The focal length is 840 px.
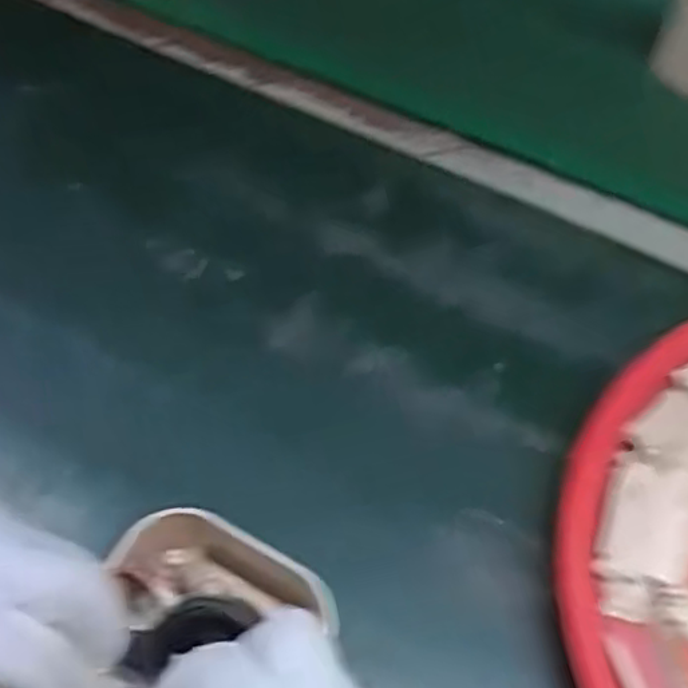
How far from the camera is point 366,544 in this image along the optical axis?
0.390 m

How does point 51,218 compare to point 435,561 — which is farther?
point 51,218

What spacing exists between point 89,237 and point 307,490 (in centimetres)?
19.2

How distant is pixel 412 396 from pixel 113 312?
16.5 cm

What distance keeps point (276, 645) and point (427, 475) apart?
145 millimetres

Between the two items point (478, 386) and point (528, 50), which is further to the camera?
point (528, 50)

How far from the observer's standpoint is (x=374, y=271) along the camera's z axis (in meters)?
0.456

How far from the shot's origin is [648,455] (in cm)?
39.0

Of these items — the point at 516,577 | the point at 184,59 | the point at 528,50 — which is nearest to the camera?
the point at 516,577

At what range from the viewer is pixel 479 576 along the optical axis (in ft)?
1.239

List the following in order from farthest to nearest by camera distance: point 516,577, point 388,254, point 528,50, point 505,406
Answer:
1. point 528,50
2. point 388,254
3. point 505,406
4. point 516,577

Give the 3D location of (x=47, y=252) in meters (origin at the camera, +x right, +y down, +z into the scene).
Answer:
(-0.165, -0.051, 0.461)

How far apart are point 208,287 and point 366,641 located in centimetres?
19.8

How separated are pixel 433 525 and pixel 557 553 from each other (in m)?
0.056

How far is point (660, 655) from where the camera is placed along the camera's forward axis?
0.359 m

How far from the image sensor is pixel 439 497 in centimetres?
39.3

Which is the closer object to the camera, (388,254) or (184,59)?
(388,254)

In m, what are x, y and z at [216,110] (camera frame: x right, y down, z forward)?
(-0.079, -0.143, 0.512)

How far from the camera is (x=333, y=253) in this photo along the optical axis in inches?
18.09

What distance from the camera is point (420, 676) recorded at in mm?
363

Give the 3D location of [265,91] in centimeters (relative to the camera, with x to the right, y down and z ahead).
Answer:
(-4.9, -15.7, 51.8)

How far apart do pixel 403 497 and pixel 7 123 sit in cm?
33.3

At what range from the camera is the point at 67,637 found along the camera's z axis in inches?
11.38
